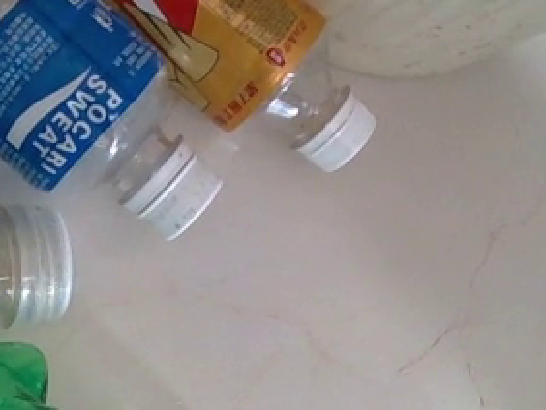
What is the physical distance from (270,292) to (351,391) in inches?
2.10

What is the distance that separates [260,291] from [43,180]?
0.11m

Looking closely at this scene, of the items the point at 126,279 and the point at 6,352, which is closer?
the point at 6,352

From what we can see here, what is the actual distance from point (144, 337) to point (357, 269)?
0.324 feet

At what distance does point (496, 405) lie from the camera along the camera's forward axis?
13.77 inches

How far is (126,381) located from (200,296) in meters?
0.04

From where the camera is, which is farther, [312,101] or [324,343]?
[324,343]

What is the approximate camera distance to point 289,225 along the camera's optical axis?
1.053 ft

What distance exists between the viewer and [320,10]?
11.93 inches

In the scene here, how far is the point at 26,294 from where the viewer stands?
9.24 inches

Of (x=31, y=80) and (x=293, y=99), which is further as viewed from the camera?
(x=293, y=99)

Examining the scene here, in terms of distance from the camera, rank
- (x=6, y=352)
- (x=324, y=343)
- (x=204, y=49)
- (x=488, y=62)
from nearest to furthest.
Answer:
(x=6, y=352), (x=204, y=49), (x=324, y=343), (x=488, y=62)

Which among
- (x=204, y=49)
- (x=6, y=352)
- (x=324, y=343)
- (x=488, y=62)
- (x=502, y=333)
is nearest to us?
(x=6, y=352)

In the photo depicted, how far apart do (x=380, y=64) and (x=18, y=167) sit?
0.17m

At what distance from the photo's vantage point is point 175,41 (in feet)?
0.87

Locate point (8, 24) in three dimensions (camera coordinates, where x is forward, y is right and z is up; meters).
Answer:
(0.223, -0.080, 0.055)

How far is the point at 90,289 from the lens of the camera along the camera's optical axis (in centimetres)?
27.9

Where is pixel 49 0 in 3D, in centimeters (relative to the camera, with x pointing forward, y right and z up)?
(22.8, -6.9, 6.3)

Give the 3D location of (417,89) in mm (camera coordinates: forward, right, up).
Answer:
(364, 67, 54)

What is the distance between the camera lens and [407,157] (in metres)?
0.35

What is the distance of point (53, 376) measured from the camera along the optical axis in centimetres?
26.7

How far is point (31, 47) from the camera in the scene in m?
0.23

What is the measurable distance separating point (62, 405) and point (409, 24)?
0.628ft
